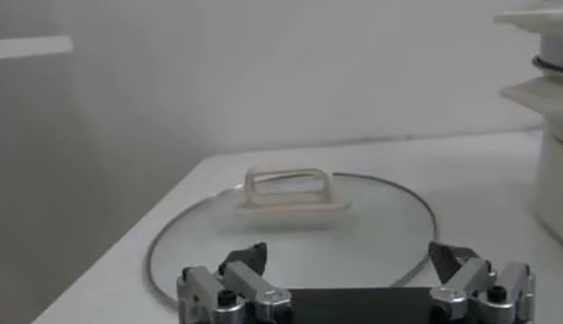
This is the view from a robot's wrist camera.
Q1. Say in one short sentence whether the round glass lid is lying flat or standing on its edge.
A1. The glass lid is lying flat with its handle facing up.

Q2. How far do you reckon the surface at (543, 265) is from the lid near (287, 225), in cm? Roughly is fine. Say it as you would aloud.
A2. twenty-four centimetres

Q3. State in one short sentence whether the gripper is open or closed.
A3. The gripper is open.

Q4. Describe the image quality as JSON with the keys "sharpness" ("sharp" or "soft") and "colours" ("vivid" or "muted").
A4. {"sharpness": "soft", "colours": "muted"}

